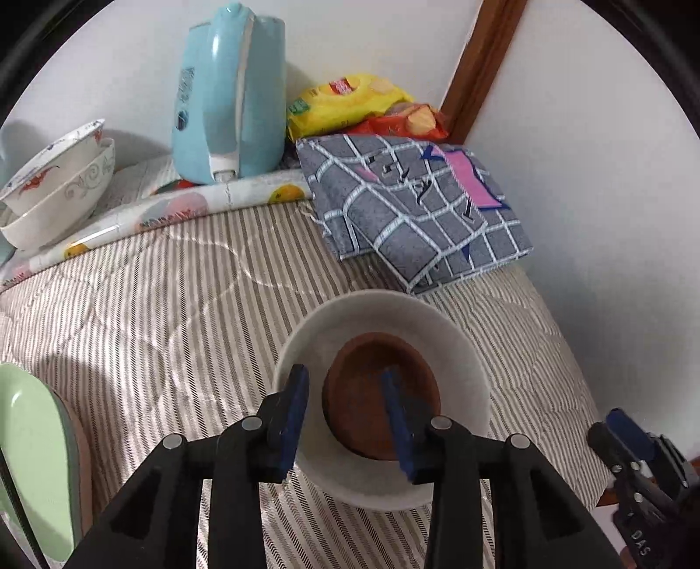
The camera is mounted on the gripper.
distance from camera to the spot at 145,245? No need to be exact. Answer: Maybe 0.21 m.
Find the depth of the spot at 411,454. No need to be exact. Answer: Roughly 0.07 m.
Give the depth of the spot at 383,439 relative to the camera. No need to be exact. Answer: About 0.13 m from the camera.
